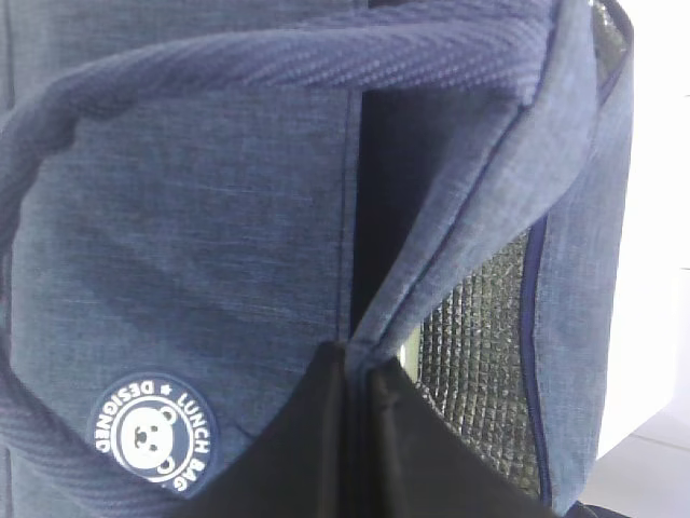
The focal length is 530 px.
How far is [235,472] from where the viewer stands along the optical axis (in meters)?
0.072

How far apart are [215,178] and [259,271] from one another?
0.024 metres

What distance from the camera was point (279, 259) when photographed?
123 millimetres

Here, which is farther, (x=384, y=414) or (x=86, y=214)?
(x=86, y=214)

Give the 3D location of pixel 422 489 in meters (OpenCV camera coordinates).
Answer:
(0.010, 0.031, 0.068)

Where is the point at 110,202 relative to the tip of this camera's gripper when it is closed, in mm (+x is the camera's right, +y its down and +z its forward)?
(-60, -45, 10)

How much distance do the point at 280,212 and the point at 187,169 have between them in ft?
0.082

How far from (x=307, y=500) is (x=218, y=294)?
0.228ft

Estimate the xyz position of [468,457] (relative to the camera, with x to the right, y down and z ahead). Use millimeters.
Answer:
(18, 31, 76)

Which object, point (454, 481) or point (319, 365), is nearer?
point (454, 481)

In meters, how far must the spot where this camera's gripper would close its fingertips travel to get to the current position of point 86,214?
0.079

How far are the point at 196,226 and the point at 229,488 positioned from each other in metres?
0.071

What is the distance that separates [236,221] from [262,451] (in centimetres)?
6.0

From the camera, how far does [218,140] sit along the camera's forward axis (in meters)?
0.124

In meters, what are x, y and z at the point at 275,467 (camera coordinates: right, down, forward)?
(-0.009, 0.031, 0.073)

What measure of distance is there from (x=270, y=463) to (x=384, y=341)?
0.120 feet

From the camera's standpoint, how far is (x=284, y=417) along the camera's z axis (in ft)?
0.288

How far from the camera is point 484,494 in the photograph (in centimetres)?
6.6

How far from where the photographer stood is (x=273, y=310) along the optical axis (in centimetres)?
12.4

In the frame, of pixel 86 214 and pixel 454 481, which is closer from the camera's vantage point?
pixel 454 481

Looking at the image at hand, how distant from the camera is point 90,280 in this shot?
0.131 m

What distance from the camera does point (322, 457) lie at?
7.6 cm

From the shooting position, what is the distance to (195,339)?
12.7 cm
